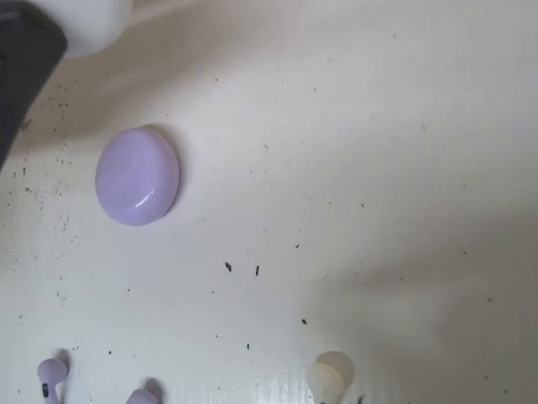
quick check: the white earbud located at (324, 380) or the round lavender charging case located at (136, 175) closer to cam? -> The white earbud.
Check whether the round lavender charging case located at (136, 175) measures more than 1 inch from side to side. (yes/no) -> Yes.
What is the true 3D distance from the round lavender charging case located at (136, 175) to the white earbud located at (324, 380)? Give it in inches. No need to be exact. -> 5 inches.
